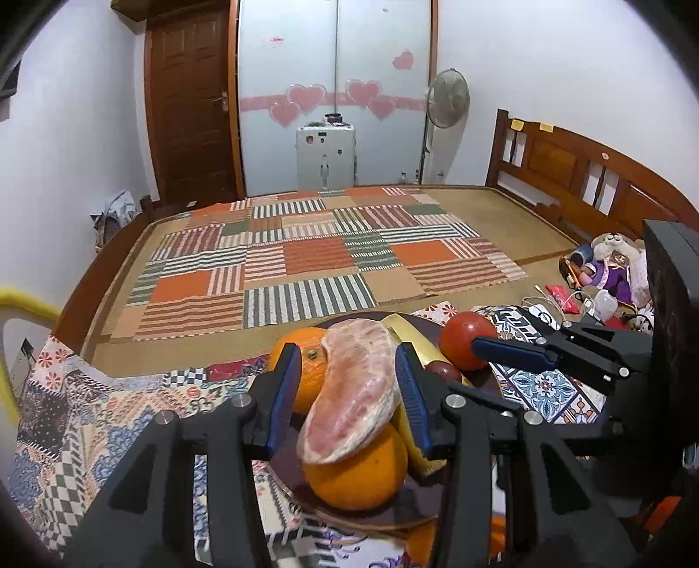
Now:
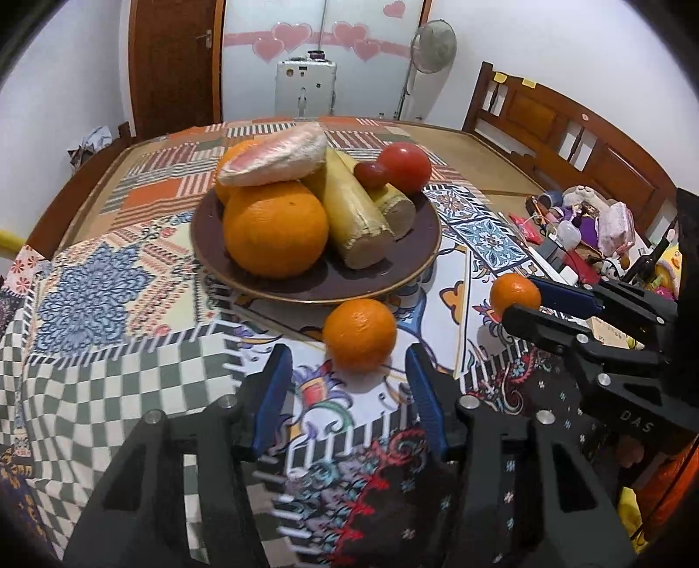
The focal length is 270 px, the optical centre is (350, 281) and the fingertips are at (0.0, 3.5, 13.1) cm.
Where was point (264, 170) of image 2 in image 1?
[351, 453]
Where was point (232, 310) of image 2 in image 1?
[316, 516]
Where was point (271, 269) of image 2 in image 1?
[357, 507]
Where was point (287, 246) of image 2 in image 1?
[375, 496]
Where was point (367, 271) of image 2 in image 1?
[440, 474]
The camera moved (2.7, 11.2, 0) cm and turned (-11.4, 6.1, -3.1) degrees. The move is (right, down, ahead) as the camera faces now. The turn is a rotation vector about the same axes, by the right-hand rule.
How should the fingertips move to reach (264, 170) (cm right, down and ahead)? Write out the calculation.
Same point in image 1: (351, 453)
Lens distortion: too large to triangulate
Depth by eye: about 12.2 cm
Right of the camera: about -4.3 cm
Down from the camera: about -5.6 cm
From the fingertips = (right, down, depth) - fingertips = (-4.3, -5.6, 12.2) - (0.0, 3.5, 13.1) = (-4.3, -9.1, -0.9) cm
Is that point where the fingertips would close? no
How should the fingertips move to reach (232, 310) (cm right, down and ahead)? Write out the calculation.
Same point in image 1: (316, 516)
Lens distortion: too large to triangulate
Depth by eye: about 15.5 cm
Right of the camera: about -7.3 cm
Down from the camera: about 1.8 cm
From the fingertips = (right, down, depth) - fingertips = (-7.3, 1.8, 15.5) - (0.0, 3.5, 13.1) = (-7.3, -1.7, 2.4) cm
Is that point where the fingertips would close? no
